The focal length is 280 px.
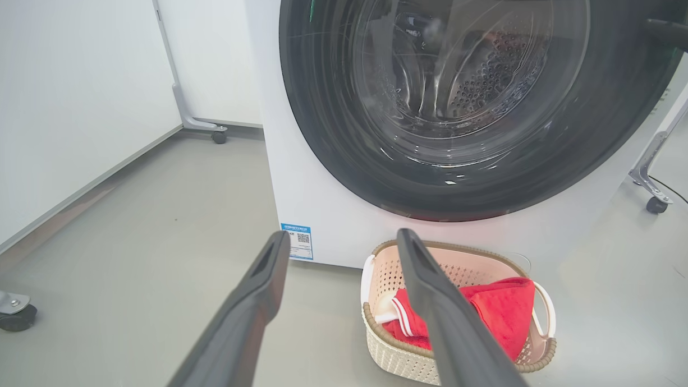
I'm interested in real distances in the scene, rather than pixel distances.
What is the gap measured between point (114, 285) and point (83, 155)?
34.5cm

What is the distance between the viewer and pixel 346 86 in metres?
0.385

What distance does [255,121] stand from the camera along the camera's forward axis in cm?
101.7

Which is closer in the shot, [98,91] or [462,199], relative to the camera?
[462,199]

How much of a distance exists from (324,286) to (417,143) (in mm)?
341

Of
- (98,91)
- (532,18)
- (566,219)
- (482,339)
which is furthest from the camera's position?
(98,91)

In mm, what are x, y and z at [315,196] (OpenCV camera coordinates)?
(-51, 5, 495)

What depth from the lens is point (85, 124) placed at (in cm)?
64.3

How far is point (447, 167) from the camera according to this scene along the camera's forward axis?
1.355 feet

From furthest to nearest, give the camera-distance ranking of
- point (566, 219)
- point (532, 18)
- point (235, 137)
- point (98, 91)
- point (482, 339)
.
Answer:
point (235, 137) → point (98, 91) → point (566, 219) → point (532, 18) → point (482, 339)

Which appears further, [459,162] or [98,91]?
[98,91]

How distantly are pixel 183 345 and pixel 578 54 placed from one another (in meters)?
0.716

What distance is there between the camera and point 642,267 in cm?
66.0

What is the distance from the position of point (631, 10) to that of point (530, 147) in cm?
17.0

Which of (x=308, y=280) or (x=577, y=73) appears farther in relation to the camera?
(x=308, y=280)

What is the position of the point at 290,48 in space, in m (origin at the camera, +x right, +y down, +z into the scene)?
(-0.066, -0.178, 0.334)

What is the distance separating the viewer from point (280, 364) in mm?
449

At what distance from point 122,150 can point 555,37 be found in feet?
3.271

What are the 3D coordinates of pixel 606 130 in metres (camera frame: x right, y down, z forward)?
(0.310, -0.075, 0.319)

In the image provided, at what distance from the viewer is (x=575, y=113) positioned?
33.0cm

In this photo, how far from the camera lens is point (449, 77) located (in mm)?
387

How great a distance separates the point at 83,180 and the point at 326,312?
68.9 centimetres

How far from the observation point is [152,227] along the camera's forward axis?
696 mm
